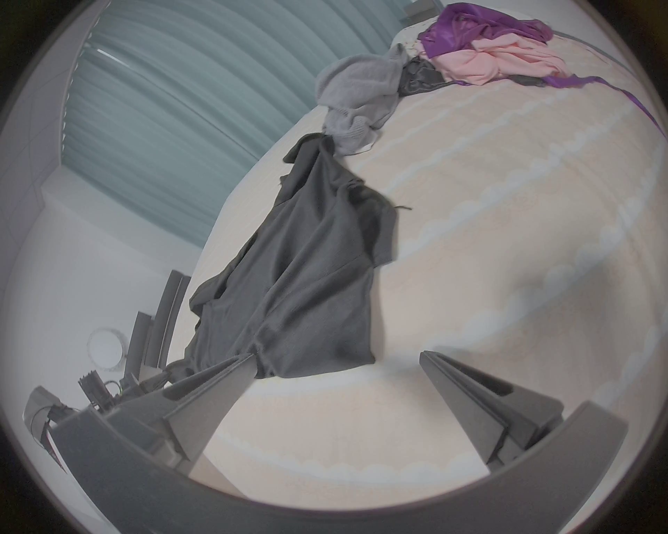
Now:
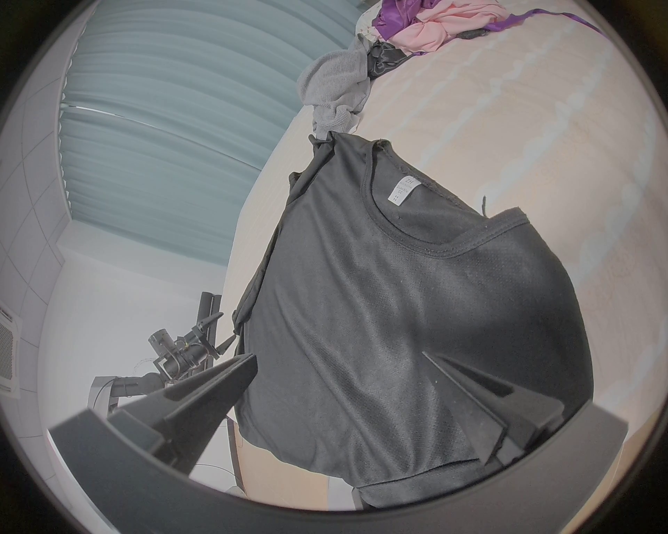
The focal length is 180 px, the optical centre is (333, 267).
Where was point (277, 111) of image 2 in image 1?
[290, 103]
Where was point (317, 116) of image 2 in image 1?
[330, 121]
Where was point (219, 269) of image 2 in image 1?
[194, 250]
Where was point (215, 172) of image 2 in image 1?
[211, 150]
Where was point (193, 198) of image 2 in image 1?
[183, 172]
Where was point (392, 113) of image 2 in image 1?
[419, 142]
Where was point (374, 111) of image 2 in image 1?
[396, 133]
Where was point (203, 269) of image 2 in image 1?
[178, 247]
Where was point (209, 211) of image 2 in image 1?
[197, 189]
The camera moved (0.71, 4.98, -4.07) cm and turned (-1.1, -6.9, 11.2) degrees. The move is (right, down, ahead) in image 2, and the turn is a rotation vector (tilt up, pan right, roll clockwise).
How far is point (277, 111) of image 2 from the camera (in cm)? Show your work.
In image 1: (290, 103)
Lens distortion: too large to triangulate
Estimated depth ≈ 106.8 cm
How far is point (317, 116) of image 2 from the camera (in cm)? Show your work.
In image 1: (330, 121)
Lens distortion: too large to triangulate
Estimated depth ≈ 27.4 cm
